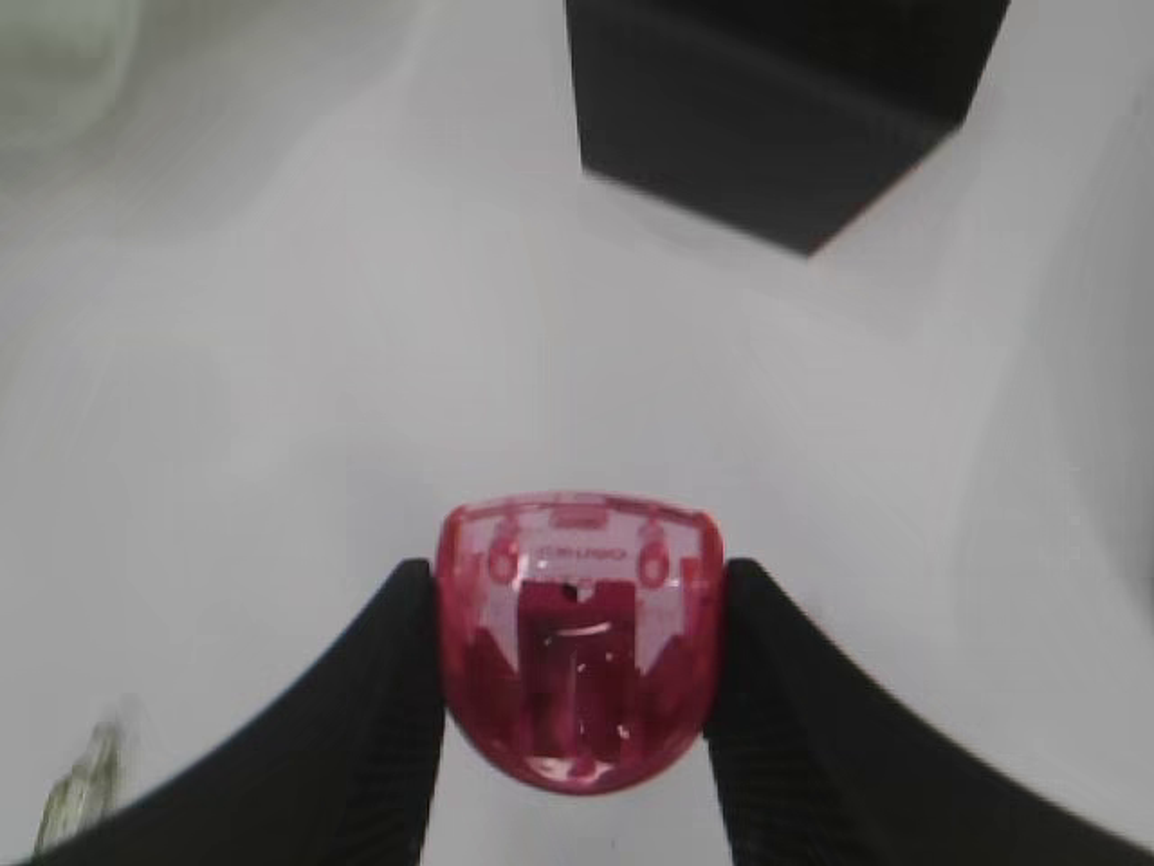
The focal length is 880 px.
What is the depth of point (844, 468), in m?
0.248
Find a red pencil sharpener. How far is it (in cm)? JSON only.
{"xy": [581, 632], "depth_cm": 11.0}
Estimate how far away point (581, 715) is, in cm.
11.4
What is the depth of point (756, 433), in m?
0.249
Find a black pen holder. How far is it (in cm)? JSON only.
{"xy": [776, 109], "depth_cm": 17.7}
